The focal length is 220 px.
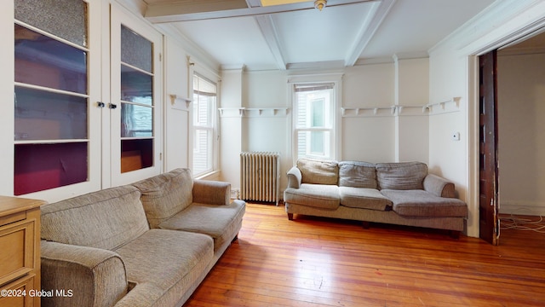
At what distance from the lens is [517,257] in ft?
7.17

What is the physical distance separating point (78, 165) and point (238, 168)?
2.56m

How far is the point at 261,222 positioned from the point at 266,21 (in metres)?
2.51

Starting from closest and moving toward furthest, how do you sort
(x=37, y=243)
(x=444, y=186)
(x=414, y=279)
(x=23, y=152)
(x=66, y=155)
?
(x=37, y=243) < (x=23, y=152) < (x=66, y=155) < (x=414, y=279) < (x=444, y=186)

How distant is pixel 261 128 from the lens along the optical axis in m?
4.13

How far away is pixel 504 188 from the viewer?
3.35m

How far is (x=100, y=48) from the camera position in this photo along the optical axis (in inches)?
69.5

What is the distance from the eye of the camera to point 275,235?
8.77 feet

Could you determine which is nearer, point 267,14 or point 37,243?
point 37,243

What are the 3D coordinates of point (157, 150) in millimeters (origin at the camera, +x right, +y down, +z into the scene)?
(-1323, -34, 2498)

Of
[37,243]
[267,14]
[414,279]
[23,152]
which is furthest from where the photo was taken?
[267,14]

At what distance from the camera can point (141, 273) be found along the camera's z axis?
49.6 inches

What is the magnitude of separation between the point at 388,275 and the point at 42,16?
3240 millimetres

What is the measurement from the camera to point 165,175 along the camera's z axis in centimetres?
229

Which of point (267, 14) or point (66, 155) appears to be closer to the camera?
point (66, 155)

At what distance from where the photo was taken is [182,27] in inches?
105

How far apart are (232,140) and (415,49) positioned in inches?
132

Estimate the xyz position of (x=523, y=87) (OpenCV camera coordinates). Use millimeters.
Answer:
(3740, -984, 3225)

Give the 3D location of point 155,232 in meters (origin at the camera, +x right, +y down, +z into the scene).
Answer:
(-0.96, 0.65, 1.78)

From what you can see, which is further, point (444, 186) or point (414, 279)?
point (444, 186)

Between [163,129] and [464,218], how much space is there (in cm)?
380

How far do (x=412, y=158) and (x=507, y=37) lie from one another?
73.7 inches

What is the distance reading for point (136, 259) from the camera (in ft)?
4.57
